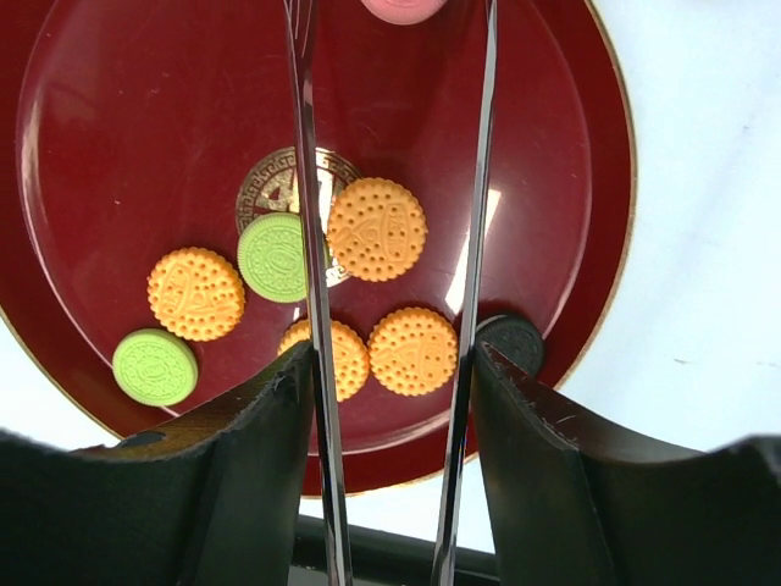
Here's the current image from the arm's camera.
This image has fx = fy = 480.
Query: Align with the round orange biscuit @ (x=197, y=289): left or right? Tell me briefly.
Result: Measured against the claw, the round orange biscuit @ (x=197, y=289) lies left.
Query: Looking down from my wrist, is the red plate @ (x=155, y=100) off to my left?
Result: yes
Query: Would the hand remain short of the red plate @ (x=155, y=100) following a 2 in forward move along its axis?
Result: yes
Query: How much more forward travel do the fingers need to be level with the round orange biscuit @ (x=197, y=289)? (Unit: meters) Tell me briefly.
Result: The gripper's remaining advance to be level with the round orange biscuit @ (x=197, y=289) is 0.070 m.
